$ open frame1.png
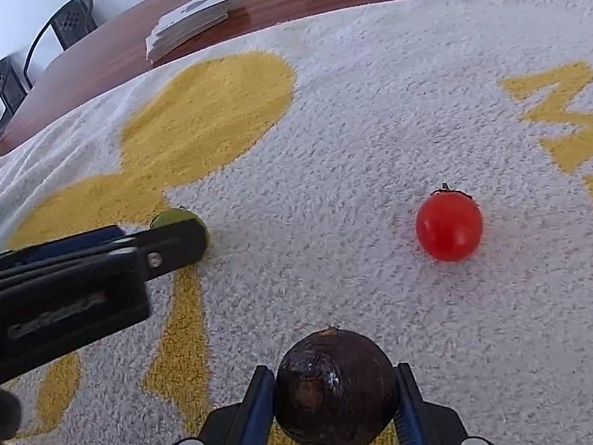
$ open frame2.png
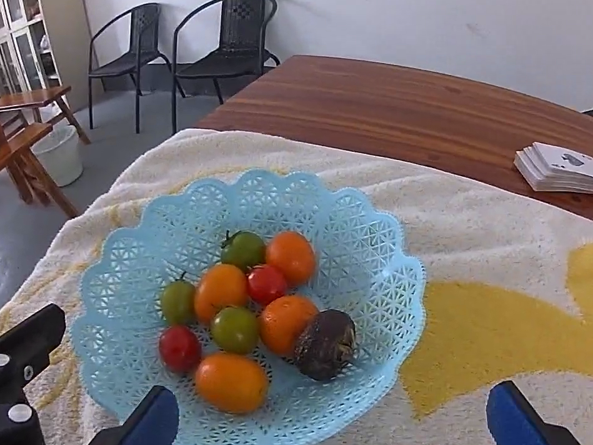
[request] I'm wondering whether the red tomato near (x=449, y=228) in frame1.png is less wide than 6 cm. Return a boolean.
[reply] true
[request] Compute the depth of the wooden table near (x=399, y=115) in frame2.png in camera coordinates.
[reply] approximately 48.3 cm
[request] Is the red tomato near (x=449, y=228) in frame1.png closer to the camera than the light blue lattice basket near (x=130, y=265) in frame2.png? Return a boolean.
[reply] true
